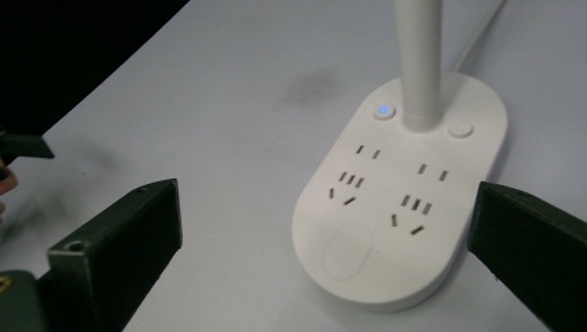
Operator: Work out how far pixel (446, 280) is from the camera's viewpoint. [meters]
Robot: 0.175m.
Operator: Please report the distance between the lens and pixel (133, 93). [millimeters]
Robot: 454mm.
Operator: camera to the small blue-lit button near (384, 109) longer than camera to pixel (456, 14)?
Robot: No.
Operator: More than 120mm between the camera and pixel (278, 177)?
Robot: Yes.
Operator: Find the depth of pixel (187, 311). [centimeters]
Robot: 22.5cm.
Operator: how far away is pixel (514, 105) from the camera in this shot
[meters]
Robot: 0.221m.
